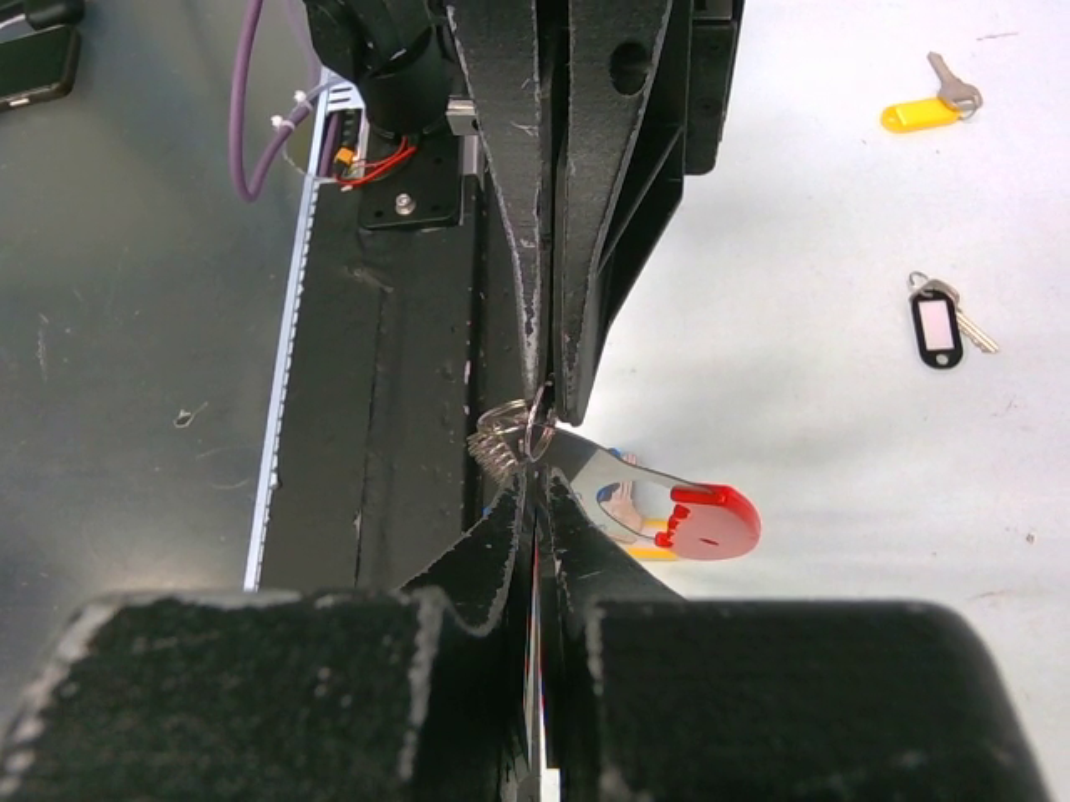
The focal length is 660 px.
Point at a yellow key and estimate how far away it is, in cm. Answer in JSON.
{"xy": [915, 116], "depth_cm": 41.6}
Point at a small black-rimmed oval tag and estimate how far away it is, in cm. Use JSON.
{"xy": [938, 333], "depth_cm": 36.2}
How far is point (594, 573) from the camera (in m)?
0.085
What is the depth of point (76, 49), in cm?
55.9
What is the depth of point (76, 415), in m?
0.430
